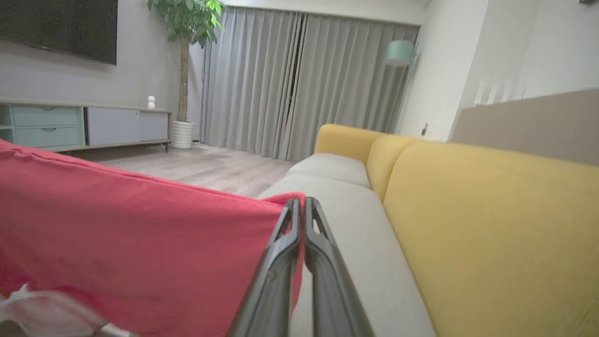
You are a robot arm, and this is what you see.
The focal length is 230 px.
camera-to-point 94,151 distance ... 2.28 metres
depth gap point 333,135 vs point 449,134 ... 1.12 metres
point 540,193 observed depth ... 0.33 metres
distance point 333,135 to point 414,21 ... 1.84 metres
deeper of point 194,51 and point 414,21 ... Point 194,51
